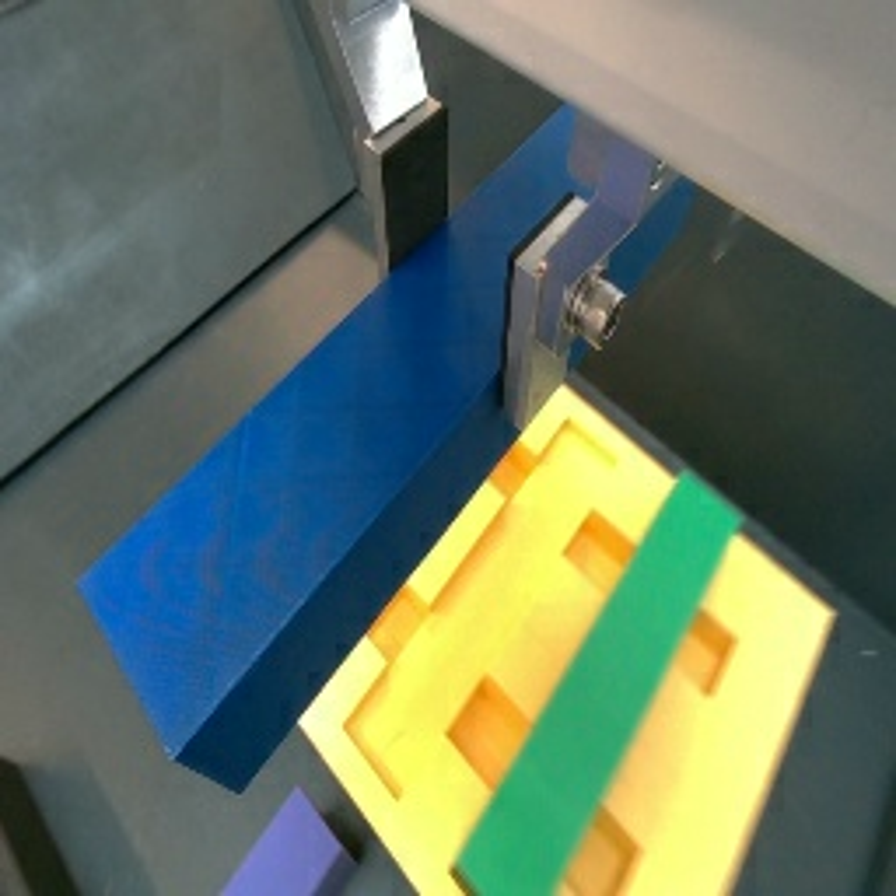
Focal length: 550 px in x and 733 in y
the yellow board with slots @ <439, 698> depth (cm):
29.0
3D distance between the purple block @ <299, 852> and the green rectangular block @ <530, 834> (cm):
10.1
